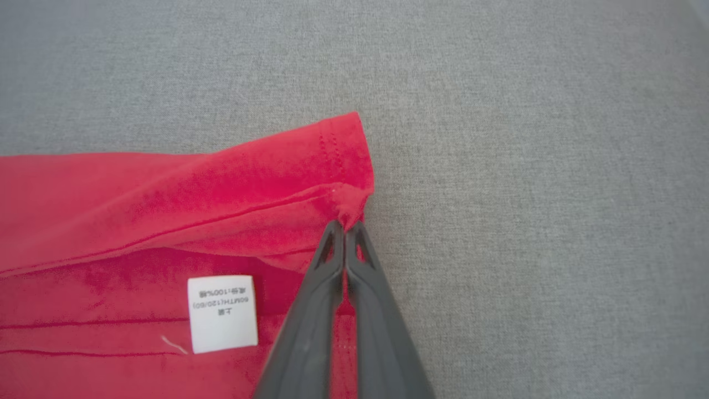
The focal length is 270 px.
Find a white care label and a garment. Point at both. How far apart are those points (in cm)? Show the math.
White care label: pixel (220, 294), depth ≈ 11.2 cm
Garment: pixel (92, 264), depth ≈ 12.3 cm
Difference in the image plane ≈ 6.8 cm
Depth difference = 12.3 - 11.2 = 1.1 cm
Straight-line distance = √(difference in the image plane² + depth difference²) = √(6.8² + 1.1²) = 6.9 cm
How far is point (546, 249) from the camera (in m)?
0.131
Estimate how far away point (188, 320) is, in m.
0.117
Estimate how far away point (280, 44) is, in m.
0.176
